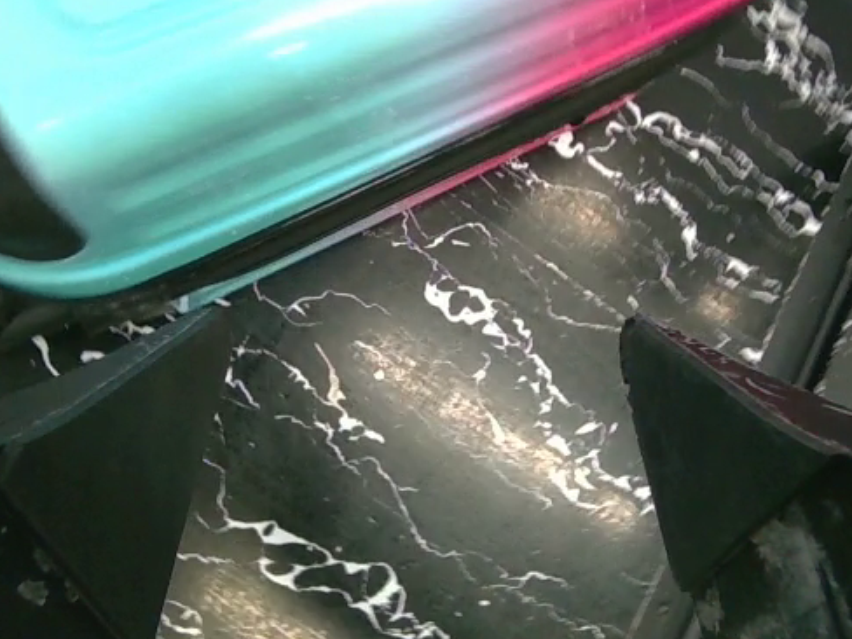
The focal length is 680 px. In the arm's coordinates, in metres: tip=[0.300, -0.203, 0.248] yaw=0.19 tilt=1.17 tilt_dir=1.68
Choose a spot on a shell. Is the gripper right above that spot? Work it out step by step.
Shell: at (308, 11)
Going straight down, the gripper lands at: (342, 400)
Gap right in the image ≈ -0.030 m
Gap up in the image ≈ 0.078 m
Image right, in the arm's axes = (cos(yaw), sin(yaw)) = (cos(0.19), sin(0.19)) = (0.982, 0.189)
Image up, in the arm's axes = (-sin(yaw), cos(yaw)) = (-0.189, 0.982)
Move = gap right × image right + gap up × image up = -0.030 × (0.982, 0.189) + 0.078 × (-0.189, 0.982) = (-0.044, 0.071) m
Goal = tip + move = (0.300, -0.203) + (-0.044, 0.071) = (0.256, -0.132) m
Length of the move = √((-0.044)² + 0.071²) = 0.084 m
Lined up (within 0.02 m)? 0.084 ≥ 0.02, so no
